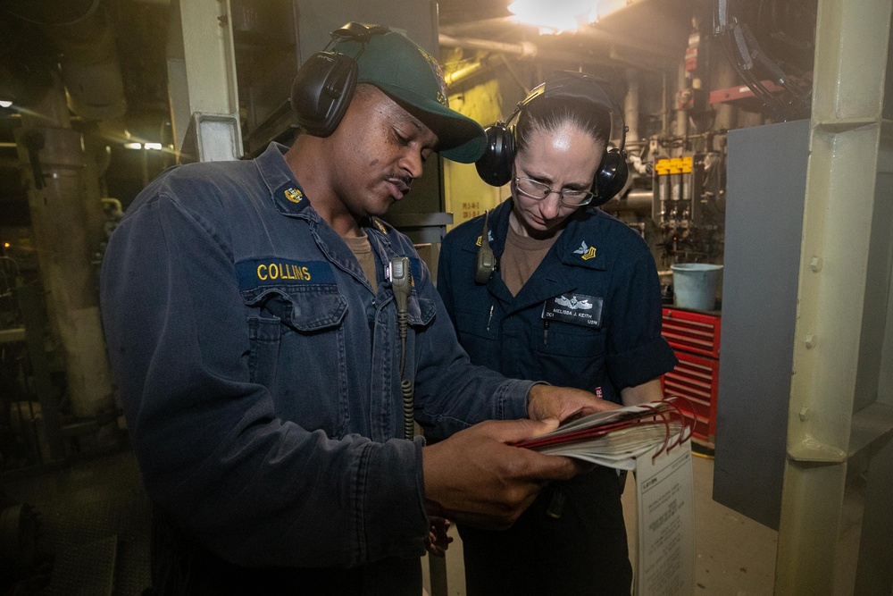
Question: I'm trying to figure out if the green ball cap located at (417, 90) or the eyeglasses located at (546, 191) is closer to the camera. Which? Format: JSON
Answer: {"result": "green ball cap"}

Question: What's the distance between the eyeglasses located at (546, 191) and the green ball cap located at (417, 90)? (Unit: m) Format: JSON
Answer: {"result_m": 0.358}

